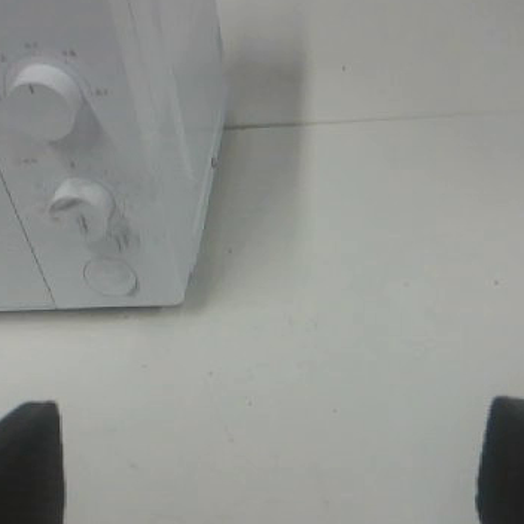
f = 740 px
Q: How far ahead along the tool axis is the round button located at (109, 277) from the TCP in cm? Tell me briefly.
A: Around 36.6 cm to go.
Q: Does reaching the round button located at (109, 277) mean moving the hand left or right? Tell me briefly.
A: Going by the photo, left.
